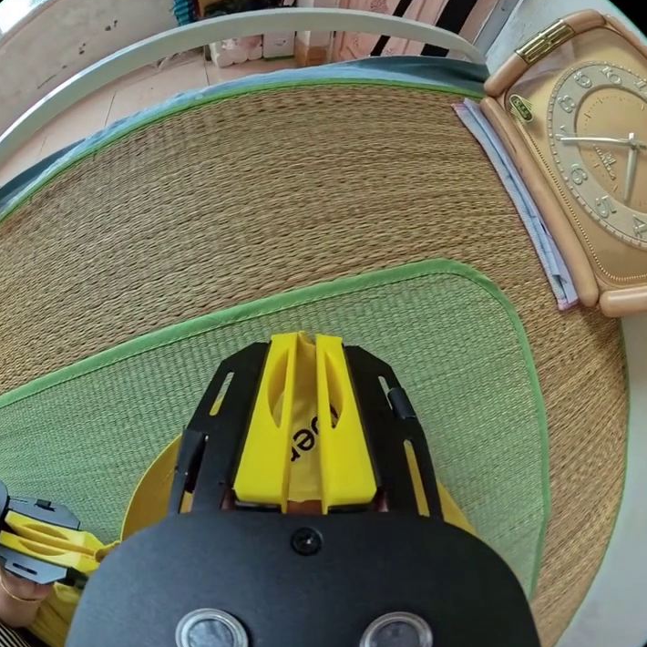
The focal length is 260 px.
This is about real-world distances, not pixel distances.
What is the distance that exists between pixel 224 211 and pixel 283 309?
3.85 inches

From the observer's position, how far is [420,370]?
0.187m

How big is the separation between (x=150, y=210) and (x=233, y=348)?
0.148 meters

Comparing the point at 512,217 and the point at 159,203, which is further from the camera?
the point at 512,217

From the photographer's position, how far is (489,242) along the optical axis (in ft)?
0.713

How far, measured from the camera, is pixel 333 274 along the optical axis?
192 mm

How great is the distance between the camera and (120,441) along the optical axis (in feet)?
0.485

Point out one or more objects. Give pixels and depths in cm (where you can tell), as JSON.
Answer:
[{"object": "clock", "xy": [632, 164]}, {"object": "wider straw mat", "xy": [231, 191], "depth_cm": 19.5}]

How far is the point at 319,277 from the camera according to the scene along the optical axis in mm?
190

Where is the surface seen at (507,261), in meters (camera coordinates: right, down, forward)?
(0.184, -0.065, 0.218)

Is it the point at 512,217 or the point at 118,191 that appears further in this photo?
the point at 512,217

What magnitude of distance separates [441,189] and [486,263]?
0.084m

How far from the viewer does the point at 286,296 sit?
184mm

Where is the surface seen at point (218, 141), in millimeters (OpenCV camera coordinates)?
(-99, -180, 203)

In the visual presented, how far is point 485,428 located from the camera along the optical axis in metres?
0.186

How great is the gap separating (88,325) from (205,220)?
0.444 ft

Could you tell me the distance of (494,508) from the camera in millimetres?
173
